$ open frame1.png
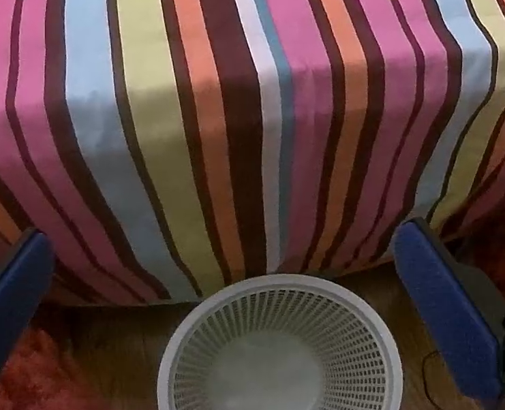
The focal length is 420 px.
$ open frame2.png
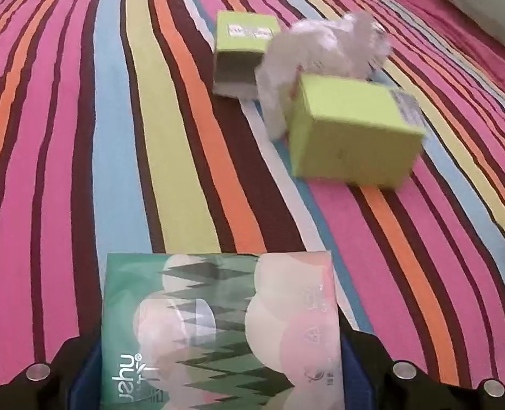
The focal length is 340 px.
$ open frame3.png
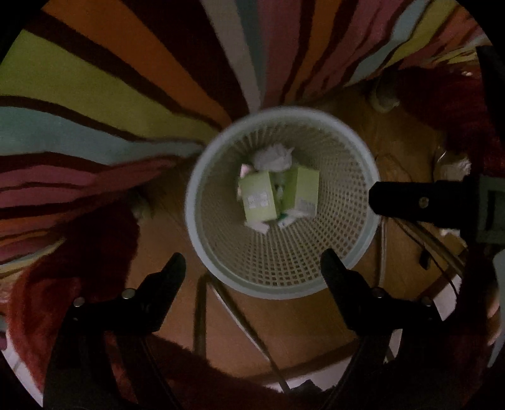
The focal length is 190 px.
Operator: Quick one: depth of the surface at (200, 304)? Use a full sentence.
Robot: The surface at (200, 304) lies at roughly 364 millimeters from the camera.
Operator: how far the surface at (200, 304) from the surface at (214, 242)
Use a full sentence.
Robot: Between the surface at (200, 304) and the surface at (214, 242), the distance is 201 millimeters.
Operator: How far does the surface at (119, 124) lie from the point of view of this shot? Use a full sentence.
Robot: From the viewpoint of this photo, the surface at (119, 124) is 92 millimeters away.
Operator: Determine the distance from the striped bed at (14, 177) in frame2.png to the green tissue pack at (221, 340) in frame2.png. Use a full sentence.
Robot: From the striped bed at (14, 177) in frame2.png to the green tissue pack at (221, 340) in frame2.png it is 198 millimeters.
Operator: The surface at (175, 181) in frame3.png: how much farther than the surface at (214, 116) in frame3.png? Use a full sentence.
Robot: Compared with the surface at (214, 116) in frame3.png, the surface at (175, 181) in frame3.png is farther from the lens by 270 millimeters.
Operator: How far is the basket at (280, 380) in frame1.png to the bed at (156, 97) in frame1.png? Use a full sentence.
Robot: The straight-line distance between the basket at (280, 380) in frame1.png and the bed at (156, 97) in frame1.png is 513 millimeters.
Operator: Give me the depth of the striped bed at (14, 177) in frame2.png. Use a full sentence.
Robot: The range from the camera to the striped bed at (14, 177) in frame2.png is 188 millimeters.
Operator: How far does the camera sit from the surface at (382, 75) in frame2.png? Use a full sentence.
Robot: Seen from the camera, the surface at (382, 75) in frame2.png lies at a depth of 338 millimeters.
